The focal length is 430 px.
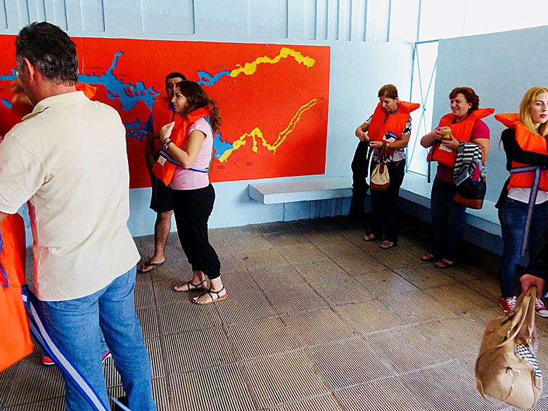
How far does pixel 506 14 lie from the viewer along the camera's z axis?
174 inches

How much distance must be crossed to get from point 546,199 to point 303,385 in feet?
6.80

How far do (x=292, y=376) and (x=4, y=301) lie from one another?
1544 millimetres

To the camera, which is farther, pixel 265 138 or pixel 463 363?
pixel 265 138

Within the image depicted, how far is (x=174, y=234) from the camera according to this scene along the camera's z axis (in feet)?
15.1

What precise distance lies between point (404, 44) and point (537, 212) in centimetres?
294

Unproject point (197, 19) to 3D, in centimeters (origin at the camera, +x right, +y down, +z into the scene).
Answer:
(-76, -185, 424)

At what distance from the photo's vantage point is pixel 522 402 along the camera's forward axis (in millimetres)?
1463

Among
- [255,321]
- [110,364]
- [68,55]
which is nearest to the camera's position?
[68,55]

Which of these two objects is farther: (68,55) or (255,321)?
(255,321)

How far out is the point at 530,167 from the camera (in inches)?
113

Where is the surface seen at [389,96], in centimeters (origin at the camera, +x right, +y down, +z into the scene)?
(107, -101, 398)

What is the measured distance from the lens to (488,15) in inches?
184

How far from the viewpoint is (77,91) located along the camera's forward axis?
144 centimetres

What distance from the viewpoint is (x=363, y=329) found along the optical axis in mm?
2852

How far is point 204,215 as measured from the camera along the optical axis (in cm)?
289

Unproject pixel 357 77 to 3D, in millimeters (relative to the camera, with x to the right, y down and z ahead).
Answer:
(980, -1495, 5023)

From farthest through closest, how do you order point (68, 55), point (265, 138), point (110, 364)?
point (265, 138), point (110, 364), point (68, 55)

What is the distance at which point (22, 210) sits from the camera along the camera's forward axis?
4041 mm

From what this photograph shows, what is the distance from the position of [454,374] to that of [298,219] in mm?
2975

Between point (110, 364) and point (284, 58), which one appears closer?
point (110, 364)

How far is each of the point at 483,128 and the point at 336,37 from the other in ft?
6.94

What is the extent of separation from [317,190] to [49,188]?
3.57m
